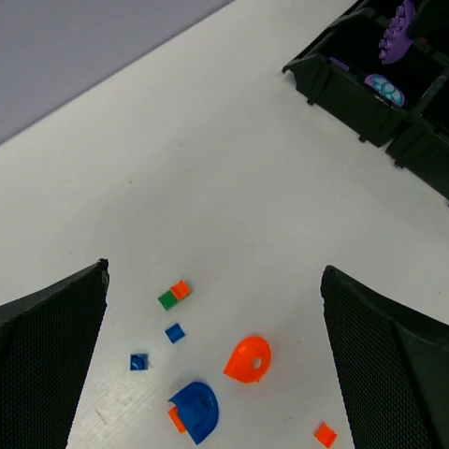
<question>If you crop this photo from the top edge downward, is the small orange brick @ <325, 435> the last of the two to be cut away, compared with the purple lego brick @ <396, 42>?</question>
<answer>yes</answer>
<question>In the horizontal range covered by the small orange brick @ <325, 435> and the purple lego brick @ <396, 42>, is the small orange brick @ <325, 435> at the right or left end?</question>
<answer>left</answer>
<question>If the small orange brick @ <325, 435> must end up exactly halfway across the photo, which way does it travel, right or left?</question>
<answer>left</answer>
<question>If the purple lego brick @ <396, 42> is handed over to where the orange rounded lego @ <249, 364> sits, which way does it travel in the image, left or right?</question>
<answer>left</answer>
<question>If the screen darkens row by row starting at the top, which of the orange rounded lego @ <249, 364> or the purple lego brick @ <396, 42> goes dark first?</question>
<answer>the purple lego brick</answer>
